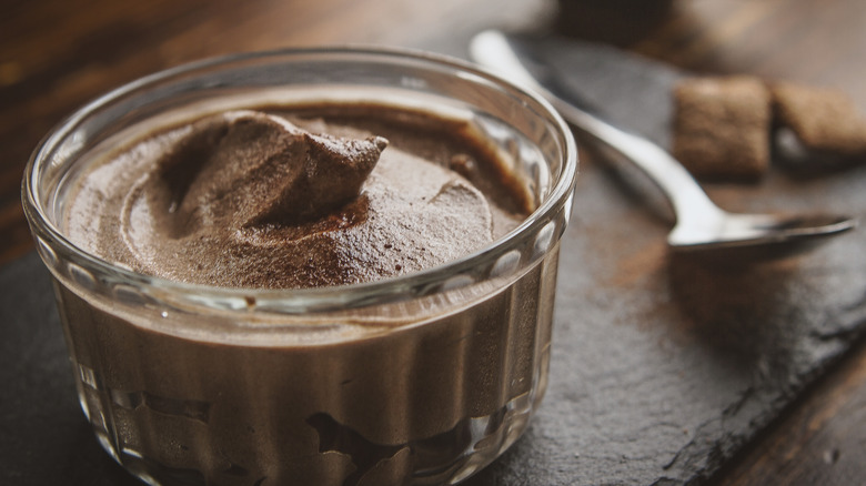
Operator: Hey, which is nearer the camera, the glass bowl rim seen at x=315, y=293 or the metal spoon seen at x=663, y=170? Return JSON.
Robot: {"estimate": "glass bowl rim"}
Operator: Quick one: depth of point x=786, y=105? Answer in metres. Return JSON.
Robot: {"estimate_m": 0.32}
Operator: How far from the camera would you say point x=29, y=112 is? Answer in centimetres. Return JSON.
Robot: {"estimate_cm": 33}
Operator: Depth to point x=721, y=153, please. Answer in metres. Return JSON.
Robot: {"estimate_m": 0.31}
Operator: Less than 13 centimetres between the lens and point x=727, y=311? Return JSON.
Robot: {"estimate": false}
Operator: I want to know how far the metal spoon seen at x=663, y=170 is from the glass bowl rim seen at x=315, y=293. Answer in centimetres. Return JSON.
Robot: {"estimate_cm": 13}
